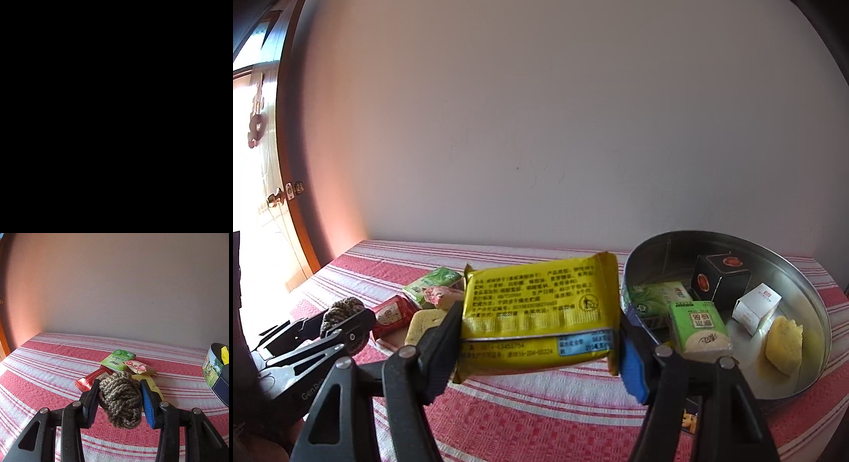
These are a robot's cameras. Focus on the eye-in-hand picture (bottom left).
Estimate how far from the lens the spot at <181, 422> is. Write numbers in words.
Six centimetres.
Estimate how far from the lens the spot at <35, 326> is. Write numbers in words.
Forty-seven centimetres.
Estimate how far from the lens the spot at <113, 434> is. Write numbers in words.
Thirteen centimetres.
